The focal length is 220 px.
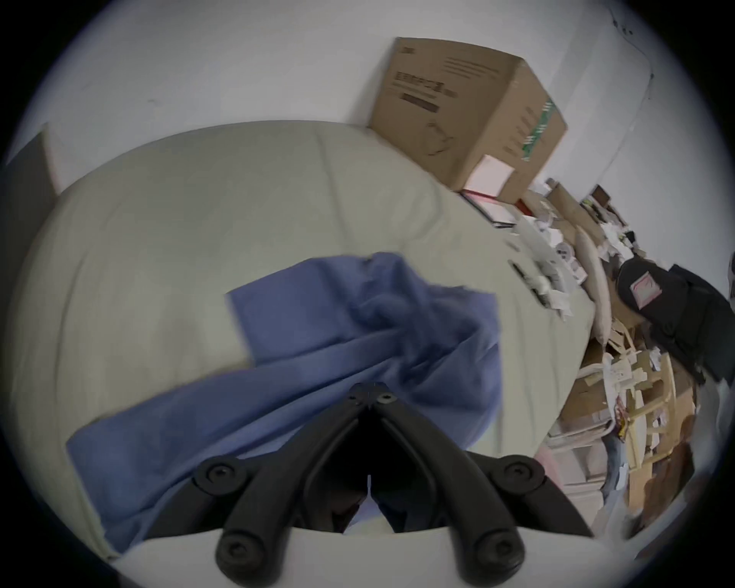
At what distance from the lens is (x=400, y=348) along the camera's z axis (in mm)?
220

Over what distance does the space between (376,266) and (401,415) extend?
0.211 meters

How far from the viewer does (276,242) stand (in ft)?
0.887

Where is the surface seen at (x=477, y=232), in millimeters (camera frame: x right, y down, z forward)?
(262, -151, 465)

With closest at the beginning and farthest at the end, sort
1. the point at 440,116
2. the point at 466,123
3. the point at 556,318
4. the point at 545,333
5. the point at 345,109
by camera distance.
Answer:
the point at 545,333 < the point at 556,318 < the point at 466,123 < the point at 440,116 < the point at 345,109

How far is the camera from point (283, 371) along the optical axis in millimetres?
179

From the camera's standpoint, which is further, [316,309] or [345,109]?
[345,109]

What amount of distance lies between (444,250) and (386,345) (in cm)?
23.2

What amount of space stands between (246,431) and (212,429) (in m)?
0.033

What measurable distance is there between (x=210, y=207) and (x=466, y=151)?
0.644 m

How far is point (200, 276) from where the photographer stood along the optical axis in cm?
21.0

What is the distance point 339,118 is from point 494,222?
784 millimetres

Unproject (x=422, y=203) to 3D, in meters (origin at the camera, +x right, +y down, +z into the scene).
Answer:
(0.125, -0.209, 0.456)

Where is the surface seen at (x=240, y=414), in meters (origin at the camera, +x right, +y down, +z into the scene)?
(-0.107, 0.100, 0.145)

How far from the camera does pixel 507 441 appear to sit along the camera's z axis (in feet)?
0.642

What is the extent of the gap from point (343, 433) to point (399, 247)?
300 mm

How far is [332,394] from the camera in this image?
0.178 metres

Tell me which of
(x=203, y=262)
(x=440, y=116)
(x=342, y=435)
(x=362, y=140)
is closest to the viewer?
(x=342, y=435)

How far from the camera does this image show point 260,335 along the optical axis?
7.81 inches

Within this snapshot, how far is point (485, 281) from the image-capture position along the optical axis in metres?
0.358

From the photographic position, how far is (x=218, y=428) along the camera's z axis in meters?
0.132

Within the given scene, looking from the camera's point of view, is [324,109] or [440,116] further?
[324,109]

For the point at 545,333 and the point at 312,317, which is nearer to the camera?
the point at 312,317
